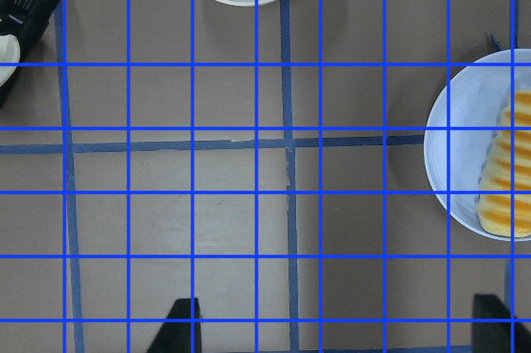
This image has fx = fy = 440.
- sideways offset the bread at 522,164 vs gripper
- 20.7 centimetres right
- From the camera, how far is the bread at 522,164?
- 44.1 centimetres
